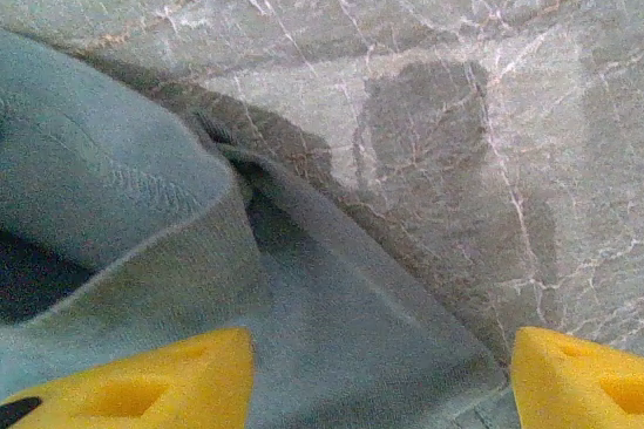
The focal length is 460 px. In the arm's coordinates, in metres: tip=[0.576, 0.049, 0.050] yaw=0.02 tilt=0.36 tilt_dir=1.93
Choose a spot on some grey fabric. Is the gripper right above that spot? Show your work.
Grey fabric: pixel (368, 370)
Spot straight below the gripper: (392, 307)
Offset right in the picture: about -0.006 m
Offset up in the picture: about -0.019 m
Picture right, in the arm's axes = (cos(yaw), sin(yaw)) = (cos(0.02), sin(0.02)) = (1.000, 0.020)
Picture up, in the arm's axes = (-sin(yaw), cos(yaw)) = (-0.020, 1.000)
Move = offset right * picture right + offset up * picture up = -0.006 * (1.000, 0.020) + (-0.019) * (-0.020, 1.000) = (-0.006, -0.019) m
Goal = tip + move = (0.576, 0.049) + (-0.006, -0.019) = (0.570, 0.030) m
Distance to move = sqrt((-0.006)^2 + (-0.019)^2) = 0.01992 m
Lined up (within 0.02 m)? 0.01992 < 0.02, so yes
